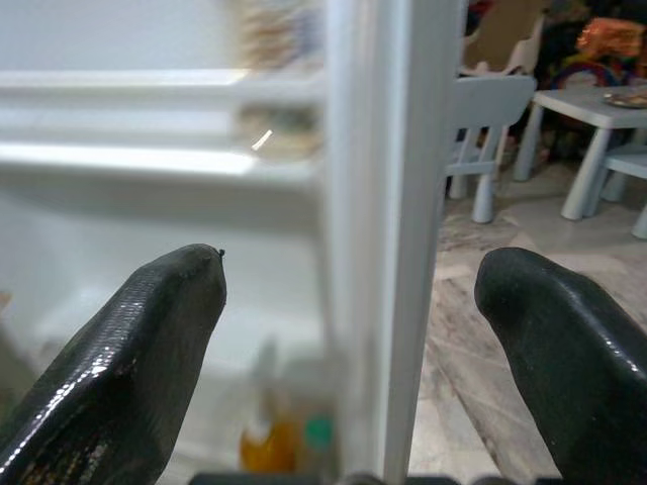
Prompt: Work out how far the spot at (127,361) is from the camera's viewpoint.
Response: Depth: 60 millimeters.

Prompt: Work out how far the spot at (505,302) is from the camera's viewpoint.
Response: Depth: 94 millimeters.

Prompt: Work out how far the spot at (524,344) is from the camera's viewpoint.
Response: Depth: 87 millimeters.

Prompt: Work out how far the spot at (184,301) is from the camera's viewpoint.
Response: Depth: 74 millimeters.

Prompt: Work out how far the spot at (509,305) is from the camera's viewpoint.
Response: Depth: 93 millimeters.

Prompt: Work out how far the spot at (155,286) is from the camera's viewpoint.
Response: Depth: 73 millimeters.

